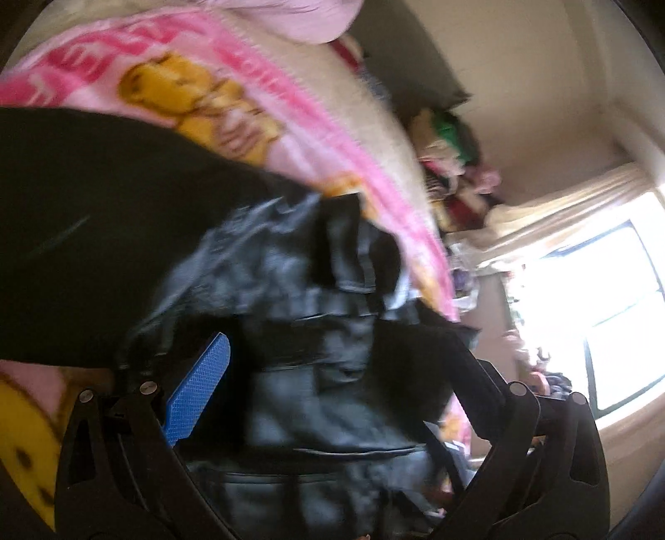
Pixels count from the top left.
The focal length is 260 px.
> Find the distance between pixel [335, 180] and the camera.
Approximately 15.0in.
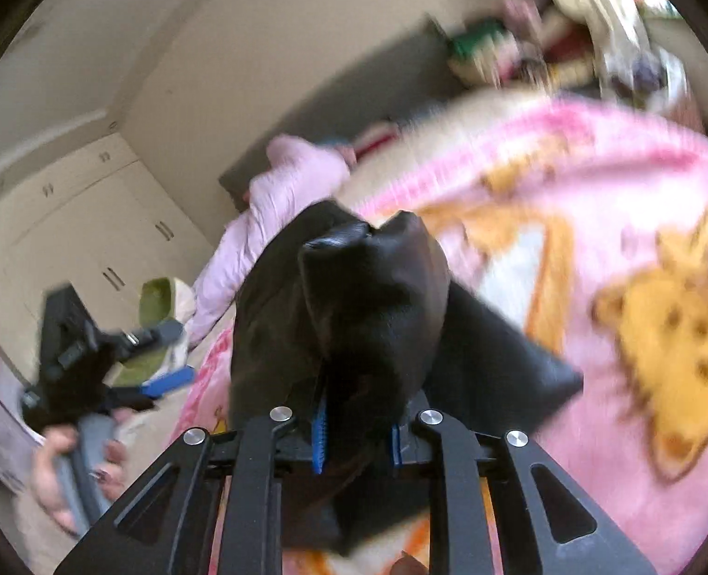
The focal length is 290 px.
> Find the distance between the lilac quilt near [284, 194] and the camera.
Approximately 39.4in.
